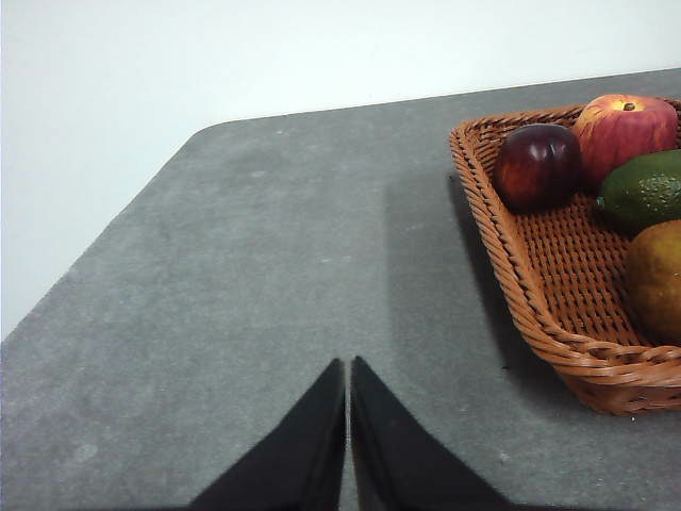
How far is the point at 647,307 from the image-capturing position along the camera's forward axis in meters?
0.24

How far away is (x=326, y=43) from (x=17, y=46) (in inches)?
16.93

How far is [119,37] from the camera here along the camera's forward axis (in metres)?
0.66

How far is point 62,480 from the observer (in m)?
0.24

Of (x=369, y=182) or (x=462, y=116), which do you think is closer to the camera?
(x=369, y=182)

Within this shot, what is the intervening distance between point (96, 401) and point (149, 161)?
0.55m

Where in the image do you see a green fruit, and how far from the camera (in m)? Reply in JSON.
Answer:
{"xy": [646, 191], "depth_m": 0.304}

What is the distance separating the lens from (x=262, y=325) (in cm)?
32.1

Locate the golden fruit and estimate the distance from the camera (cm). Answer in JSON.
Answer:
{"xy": [654, 279], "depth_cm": 23.6}

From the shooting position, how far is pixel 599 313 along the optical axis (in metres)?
0.27

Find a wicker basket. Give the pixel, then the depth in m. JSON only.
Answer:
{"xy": [511, 245], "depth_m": 0.258}

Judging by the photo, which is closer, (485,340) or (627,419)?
(627,419)

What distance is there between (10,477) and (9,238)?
714mm

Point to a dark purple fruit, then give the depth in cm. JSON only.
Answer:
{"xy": [537, 162], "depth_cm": 34.0}

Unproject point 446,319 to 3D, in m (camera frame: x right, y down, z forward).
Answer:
(0.061, 0.040, 0.302)

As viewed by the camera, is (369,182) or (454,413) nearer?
(454,413)

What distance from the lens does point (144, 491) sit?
0.23m

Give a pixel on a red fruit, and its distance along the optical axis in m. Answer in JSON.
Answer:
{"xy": [625, 128], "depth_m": 0.336}

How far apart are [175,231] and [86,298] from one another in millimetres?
101

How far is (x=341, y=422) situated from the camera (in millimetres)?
103

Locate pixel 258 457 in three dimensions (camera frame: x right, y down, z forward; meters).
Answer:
(-0.015, 0.033, 0.079)

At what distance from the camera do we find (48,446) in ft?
0.85
